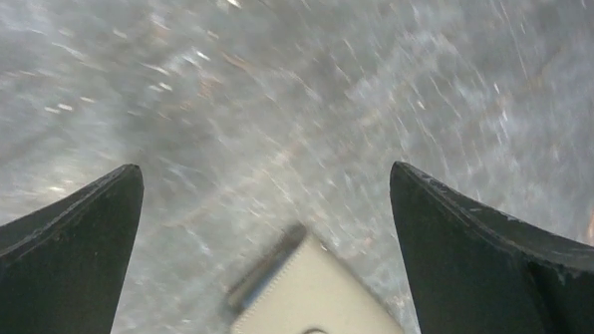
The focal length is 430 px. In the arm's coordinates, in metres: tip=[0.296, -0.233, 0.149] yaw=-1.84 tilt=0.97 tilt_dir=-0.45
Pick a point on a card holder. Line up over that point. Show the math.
Card holder: pixel (314, 316)
Where the gripper would land: (212, 160)
Error right in the picture: about 0.070 m
Error up in the picture: about -0.108 m
Picture right, in the arm's axes = (cos(yaw), sin(yaw)) = (cos(-1.84), sin(-1.84)) = (-0.266, -0.964)
Picture up, in the arm's axes = (-sin(yaw), cos(yaw)) = (0.964, -0.266)
Move = error right * picture right + error up * picture up = 0.070 * (-0.266, -0.964) + (-0.108) * (0.964, -0.266) = (-0.123, -0.039) m
Target = tip + move = (0.296, -0.233) + (-0.123, -0.039) = (0.173, -0.272) m
Distance to move = sqrt((-0.123)^2 + (-0.039)^2) = 0.129 m
Lined up before moving (within 0.02 m)? 0.129 >= 0.02, so no
